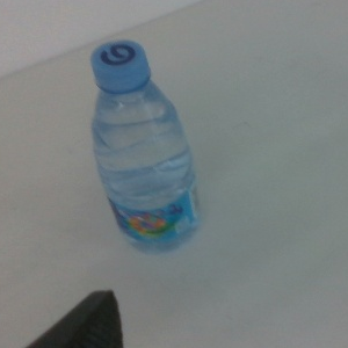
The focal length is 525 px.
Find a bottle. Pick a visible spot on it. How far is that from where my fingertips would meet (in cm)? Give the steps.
Where the fingertips would meet: at (266, 324), depth ≈ 11.9 cm
Bottle: at (144, 153), depth ≈ 33.7 cm
Ahead = object depth - fingertip depth = 33.7 - 11.9 = 21.8 cm
Right of the fingertips ≈ -7.1 cm
Down from the fingertips ≈ -5.3 cm
Total distance = √(ahead² + right² + down²) = √(21.8² + (-7.1)² + (-5.3)²) = 23.5 cm
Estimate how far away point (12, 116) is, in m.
0.532
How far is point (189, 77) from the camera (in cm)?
56.3
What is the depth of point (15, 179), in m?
0.472
